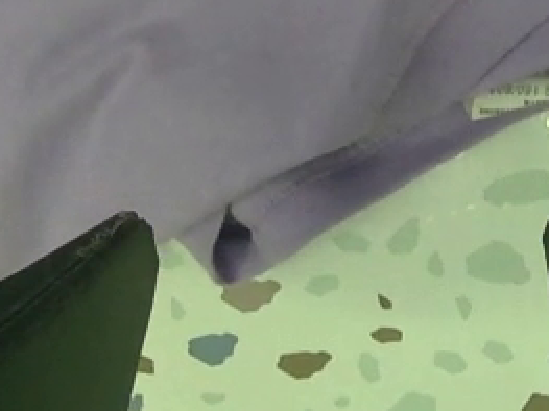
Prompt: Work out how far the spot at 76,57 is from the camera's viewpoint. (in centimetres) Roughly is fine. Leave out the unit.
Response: 24

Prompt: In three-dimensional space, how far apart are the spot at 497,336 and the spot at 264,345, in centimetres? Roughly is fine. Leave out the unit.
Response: 8

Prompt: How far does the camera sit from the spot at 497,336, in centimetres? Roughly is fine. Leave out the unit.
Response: 27

